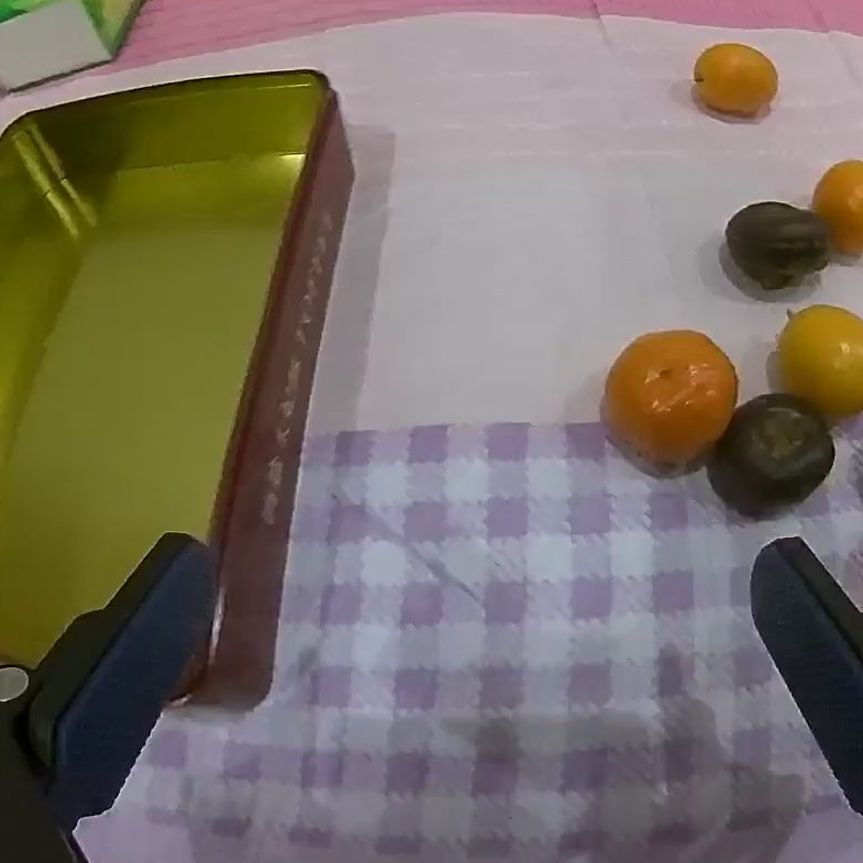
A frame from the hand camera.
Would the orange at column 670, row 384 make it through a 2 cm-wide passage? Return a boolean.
false

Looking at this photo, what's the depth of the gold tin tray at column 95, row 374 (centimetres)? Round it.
The camera is 24 cm from the gold tin tray at column 95, row 374.

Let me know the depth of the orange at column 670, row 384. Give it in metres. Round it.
Maybe 0.19 m.

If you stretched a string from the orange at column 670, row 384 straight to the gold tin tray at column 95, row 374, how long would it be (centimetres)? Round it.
That's roughly 22 cm.

